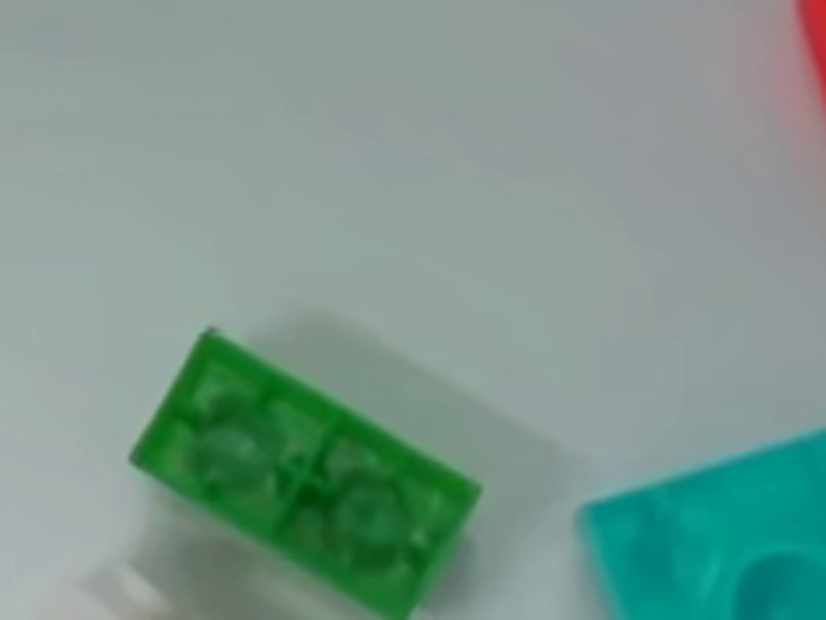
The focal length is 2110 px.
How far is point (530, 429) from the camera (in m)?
0.21
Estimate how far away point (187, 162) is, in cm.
22.3
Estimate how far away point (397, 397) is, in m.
0.22
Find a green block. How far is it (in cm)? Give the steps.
Location: (309, 474)
Edge pixels: (169, 393), (448, 561)
Size in the image = √((448 - 169)² + (561 - 393)²) = 326 px
Real size ≈ 3.2 cm
Depth = focal length × real size / size in the image = 2110 × 3.2 / 326 = 20.7 cm
